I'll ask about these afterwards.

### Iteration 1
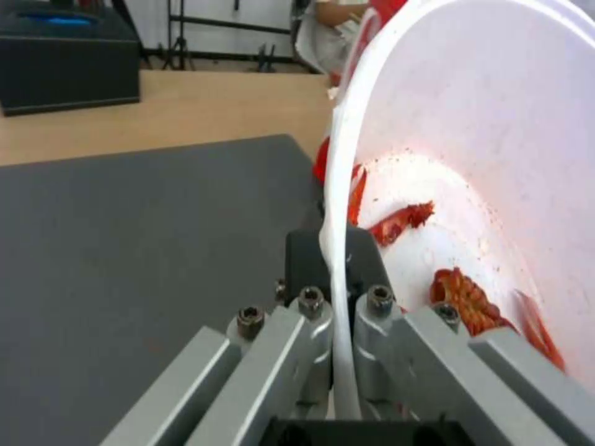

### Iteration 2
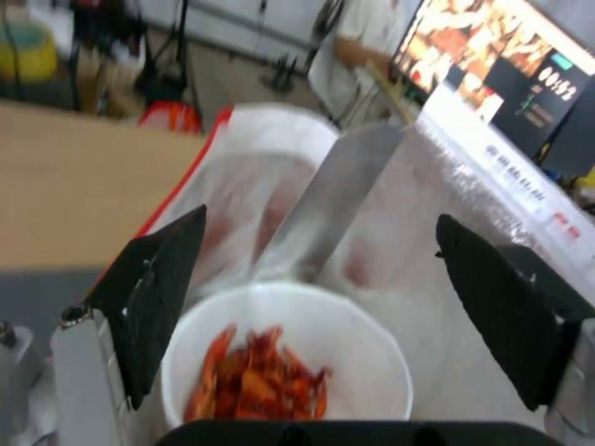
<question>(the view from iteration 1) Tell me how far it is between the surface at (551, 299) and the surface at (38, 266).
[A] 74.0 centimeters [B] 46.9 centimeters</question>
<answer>B</answer>
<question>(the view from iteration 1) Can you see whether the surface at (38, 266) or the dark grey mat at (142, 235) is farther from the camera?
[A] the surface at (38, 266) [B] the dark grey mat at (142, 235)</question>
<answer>B</answer>
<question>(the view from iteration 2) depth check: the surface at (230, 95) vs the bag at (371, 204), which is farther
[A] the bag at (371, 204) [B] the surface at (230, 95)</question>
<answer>B</answer>
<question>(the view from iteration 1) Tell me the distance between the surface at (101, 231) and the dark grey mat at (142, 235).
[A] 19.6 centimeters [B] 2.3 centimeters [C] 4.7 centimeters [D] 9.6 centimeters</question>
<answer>C</answer>
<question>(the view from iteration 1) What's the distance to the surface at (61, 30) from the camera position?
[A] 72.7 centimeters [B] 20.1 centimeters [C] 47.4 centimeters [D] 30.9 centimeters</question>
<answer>C</answer>
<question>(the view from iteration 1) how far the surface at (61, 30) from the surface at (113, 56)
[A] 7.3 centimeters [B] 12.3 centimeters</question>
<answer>A</answer>
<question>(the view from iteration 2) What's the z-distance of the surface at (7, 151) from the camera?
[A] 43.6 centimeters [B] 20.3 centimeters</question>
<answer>A</answer>
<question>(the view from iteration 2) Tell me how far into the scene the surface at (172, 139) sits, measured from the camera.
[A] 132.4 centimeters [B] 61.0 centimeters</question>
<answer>B</answer>
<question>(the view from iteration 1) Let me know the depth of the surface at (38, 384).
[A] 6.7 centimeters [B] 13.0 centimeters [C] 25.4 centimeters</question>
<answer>C</answer>
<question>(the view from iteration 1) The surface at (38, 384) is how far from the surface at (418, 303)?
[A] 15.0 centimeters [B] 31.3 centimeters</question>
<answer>B</answer>
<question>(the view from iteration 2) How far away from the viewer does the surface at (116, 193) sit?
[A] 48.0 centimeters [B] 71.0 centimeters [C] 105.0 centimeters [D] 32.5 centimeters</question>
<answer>A</answer>
